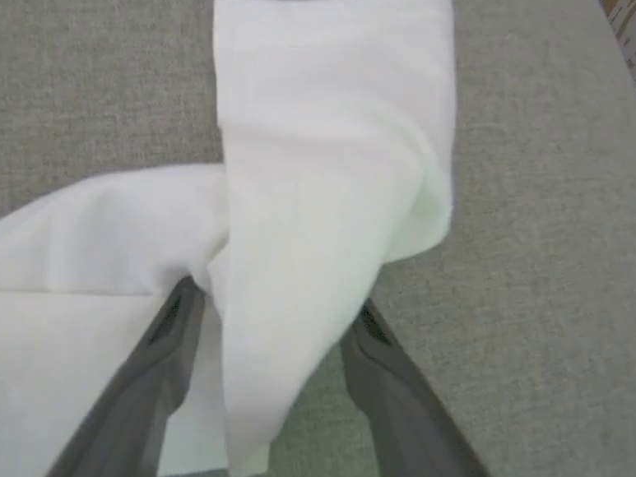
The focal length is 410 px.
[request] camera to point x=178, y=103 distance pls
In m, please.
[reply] That's 0.128 m.
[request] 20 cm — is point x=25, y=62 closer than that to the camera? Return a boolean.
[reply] True
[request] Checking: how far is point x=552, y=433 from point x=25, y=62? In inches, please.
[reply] I get 8.3 in.
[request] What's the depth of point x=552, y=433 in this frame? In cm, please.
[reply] 14.2 cm.
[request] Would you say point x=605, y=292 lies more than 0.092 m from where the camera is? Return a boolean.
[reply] True
